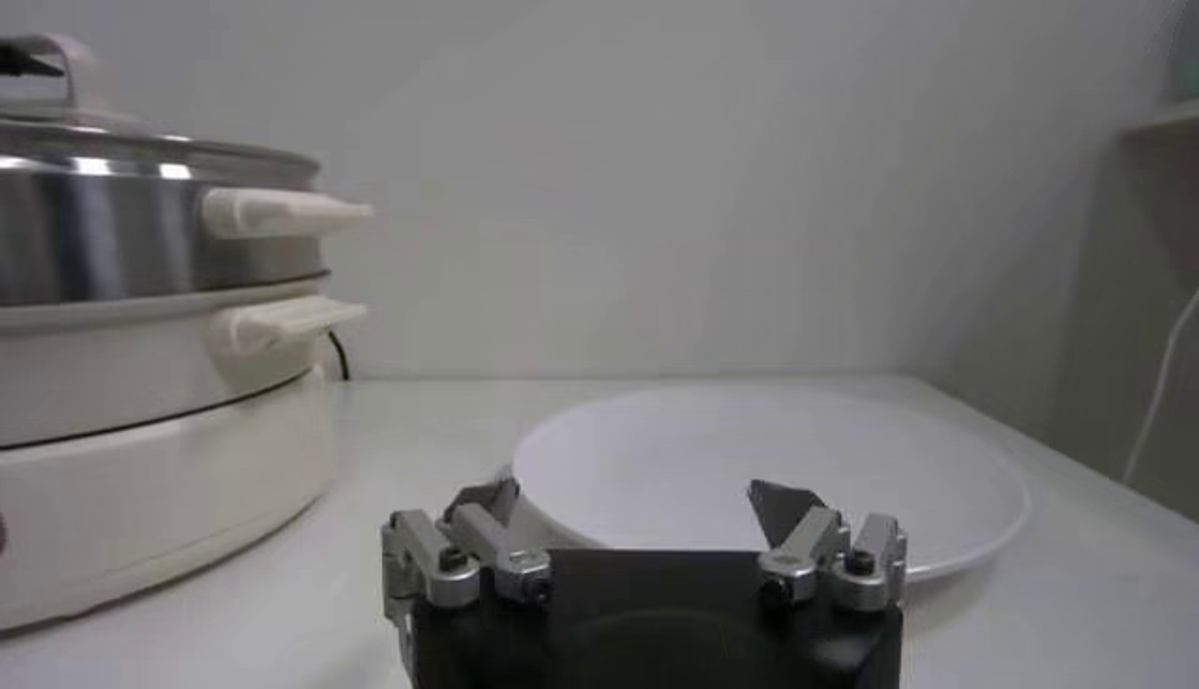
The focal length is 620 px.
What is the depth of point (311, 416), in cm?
38.8
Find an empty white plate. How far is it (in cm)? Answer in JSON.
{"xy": [787, 459], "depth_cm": 46.0}
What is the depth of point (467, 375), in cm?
72.6
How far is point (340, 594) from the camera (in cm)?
30.9
